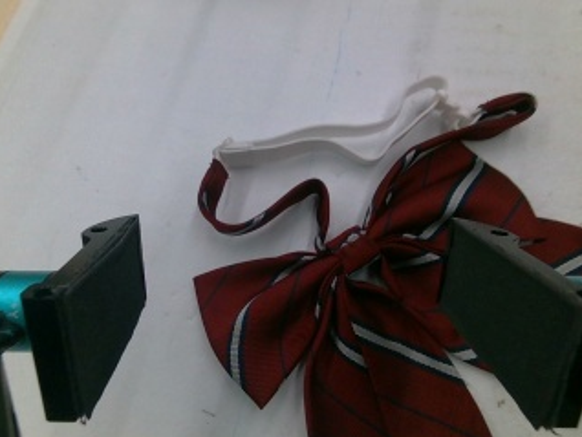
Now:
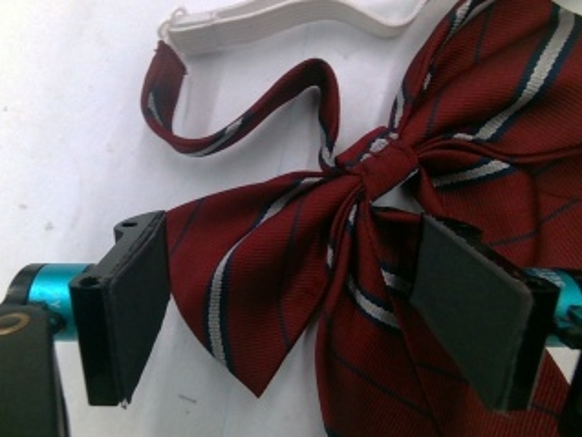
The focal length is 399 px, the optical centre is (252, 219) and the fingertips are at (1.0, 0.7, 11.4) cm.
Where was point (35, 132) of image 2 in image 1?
[117, 209]
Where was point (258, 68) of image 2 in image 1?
[278, 179]
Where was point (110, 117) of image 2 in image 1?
[172, 203]
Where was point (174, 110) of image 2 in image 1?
[218, 202]
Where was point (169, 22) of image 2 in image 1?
[220, 147]
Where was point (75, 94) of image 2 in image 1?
[148, 185]
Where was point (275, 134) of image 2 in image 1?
[286, 225]
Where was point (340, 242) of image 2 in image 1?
[325, 302]
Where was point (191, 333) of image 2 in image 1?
[217, 360]
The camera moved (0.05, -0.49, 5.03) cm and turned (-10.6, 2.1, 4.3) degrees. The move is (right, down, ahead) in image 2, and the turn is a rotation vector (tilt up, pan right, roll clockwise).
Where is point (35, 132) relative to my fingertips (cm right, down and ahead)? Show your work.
In image 1: (117, 209)
Lens distortion: small
Without the rotation = (117, 209) rotated by (10.6, -2.1, -4.3) degrees = (94, 145)
Disparity in x = 94 − 35 = 59 px
Pixels from centre = 94 − 252 = -158 px
Depth = (focal length × move right − pixels from centre × move ahead) / disparity = (399 × 0.05 − (-158) × 5.03) / 59 = (19.95 − (-794.74)) / 59 = 814.69 / 59 = 13.8 cm
Right of the camera = (x − centre x) × depth / focal length = (35 − 252) × 13.8 / 399 = -7.5 cm
Down from the camera = (y − centre y) × depth / focal length = (132 − 219) × 13.8 / 399 = -3.0 cm
Offset = (right, down, depth) − fingertips = (-7.5, -3.0, 13.8) − (1.0, 0.7, 11.4) = (-8.5, -3.7, 2.4) cm
If I closed now, would that point be between the fingertips? no
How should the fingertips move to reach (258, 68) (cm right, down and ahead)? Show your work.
In image 1: (278, 179)
Lens distortion: small
Without the rotation = (278, 179) rotated by (10.6, -2.1, -4.3) degrees = (258, 101)
Disparity in y = 101 − 68 = 33 px
Pixels from centre = 101 − 219 = -118 px
Depth = (focal length × move down − pixels from centre × move ahead) / disparity = (399 × (-0.49) − (-118) × 5.03) / 33 = (-195.51 − (-593.54)) / 33 = 398.03 / 33 = 12.1 cm
Right of the camera = (x − centre x) × depth / focal length = (258 − 252) × 12.1 / 399 = 0.2 cm
Down from the camera = (y − centre y) × depth / focal length = (68 − 219) × 12.1 / 399 = -4.6 cm
Offset = (right, down, depth) − fingertips = (0.2, -4.6, 12.1) − (1.0, 0.7, 11.4) = (-0.8, -5.3, 0.7) cm
If I closed now, would that point be between the fingertips? no
